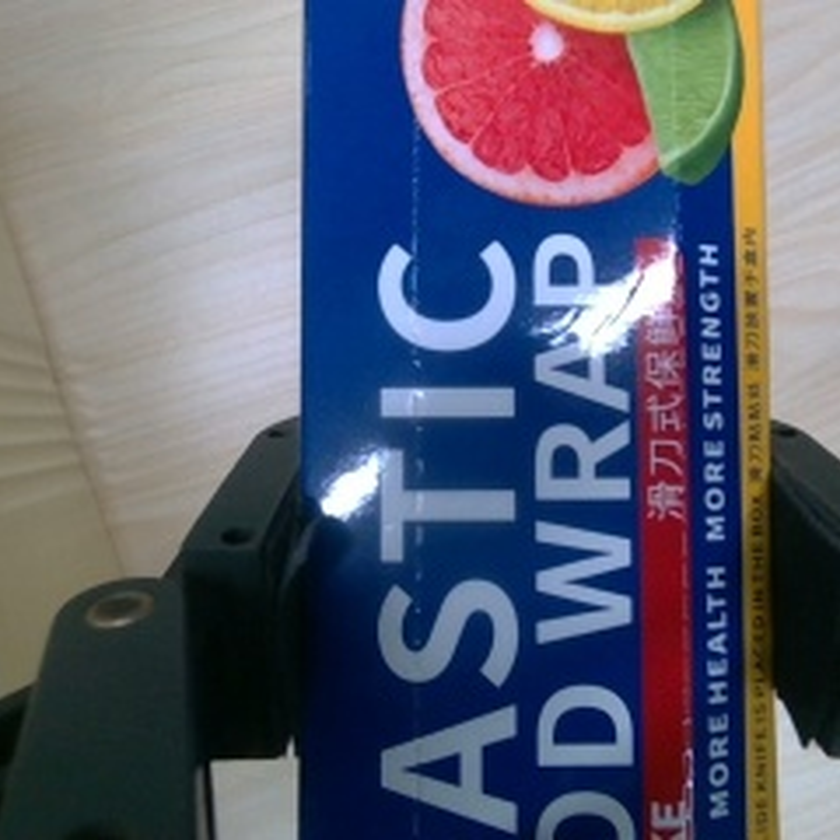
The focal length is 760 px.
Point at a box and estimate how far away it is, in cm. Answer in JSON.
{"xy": [537, 687], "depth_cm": 8.2}
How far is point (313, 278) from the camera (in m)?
0.086
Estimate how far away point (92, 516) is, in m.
0.281
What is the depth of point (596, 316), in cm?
8.6
